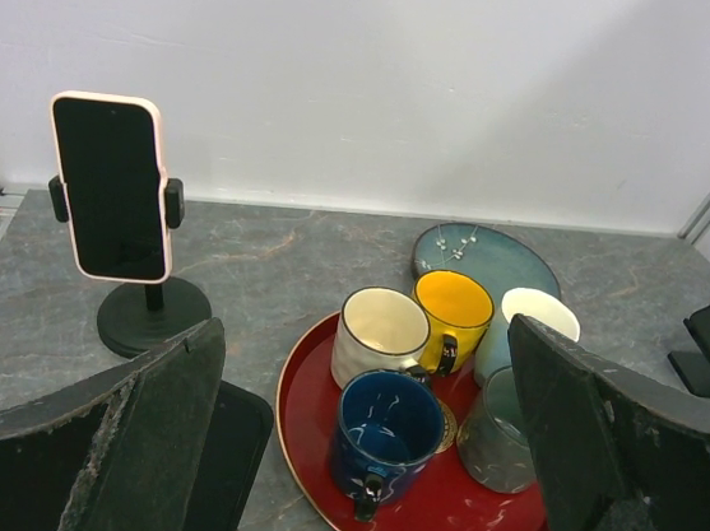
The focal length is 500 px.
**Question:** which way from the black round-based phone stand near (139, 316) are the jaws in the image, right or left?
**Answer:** right

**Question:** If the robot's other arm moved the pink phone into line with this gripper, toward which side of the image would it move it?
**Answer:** right

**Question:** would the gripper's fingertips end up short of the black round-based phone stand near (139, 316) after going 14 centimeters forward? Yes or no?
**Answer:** yes

